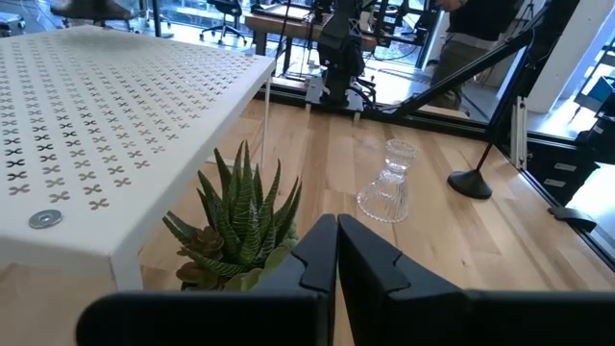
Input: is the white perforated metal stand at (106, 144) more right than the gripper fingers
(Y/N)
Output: N.
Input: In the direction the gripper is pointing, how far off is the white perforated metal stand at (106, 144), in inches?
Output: 2.8
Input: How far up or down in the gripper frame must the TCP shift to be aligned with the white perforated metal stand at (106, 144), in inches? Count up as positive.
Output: +0.5
